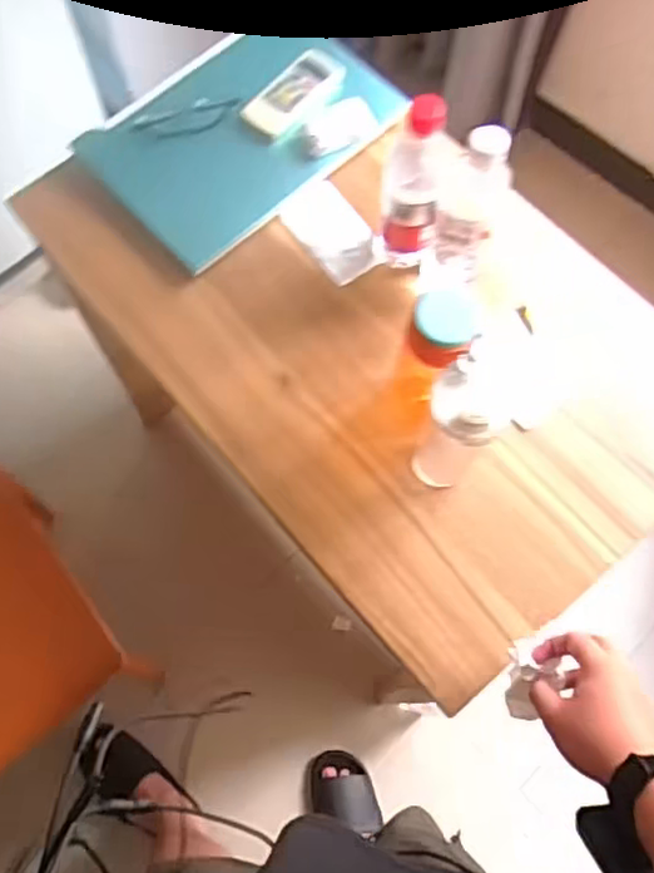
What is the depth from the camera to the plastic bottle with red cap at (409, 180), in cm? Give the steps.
Edge pixels: (419, 95), (402, 268)
Physical size across the view ≈ 18.3 cm
Apparent size = sqrt((419 - 402)^2 + (268 - 95)^2) = 174 px
Focal length ≈ 740 px
Distance from the camera = focal length * physical size / apparent size = 740 * 18.3 / 174 = 77.8 cm
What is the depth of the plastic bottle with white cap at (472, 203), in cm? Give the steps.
Edge pixels: (502, 126), (443, 276)
Physical size across the view ≈ 16.4 cm
Apparent size = sqrt((502 - 443)^2 + (276 - 126)^2) = 161 px
Distance from the camera = focal length * physical size / apparent size = 740 * 16.4 / 161 = 75.4 cm
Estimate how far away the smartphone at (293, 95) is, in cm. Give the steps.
Edge pixels: (257, 131), (336, 60)
Physical size across the view ≈ 13.3 cm
Apparent size = sqrt((336 - 257)^2 + (131 - 60)^2) = 106 px
Distance from the camera = focal length * physical size / apparent size = 740 * 13.3 / 106 = 92.8 cm
